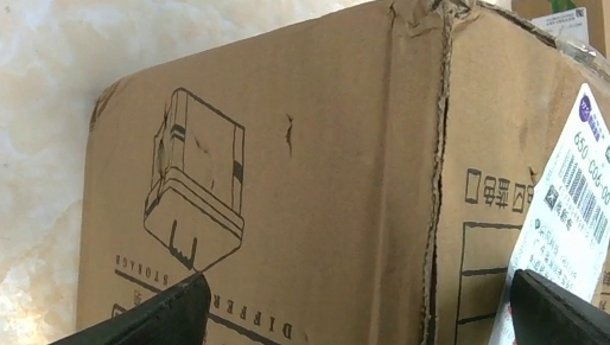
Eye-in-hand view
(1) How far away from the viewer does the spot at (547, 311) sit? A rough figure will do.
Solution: Close to 11 centimetres.
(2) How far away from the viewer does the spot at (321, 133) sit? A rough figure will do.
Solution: Close to 14 centimetres.
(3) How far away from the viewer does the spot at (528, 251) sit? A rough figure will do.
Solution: Close to 14 centimetres.
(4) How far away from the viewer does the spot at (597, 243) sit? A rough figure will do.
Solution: Close to 17 centimetres.
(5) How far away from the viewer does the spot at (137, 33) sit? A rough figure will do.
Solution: Close to 33 centimetres.
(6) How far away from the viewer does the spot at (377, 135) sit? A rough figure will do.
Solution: Close to 12 centimetres.
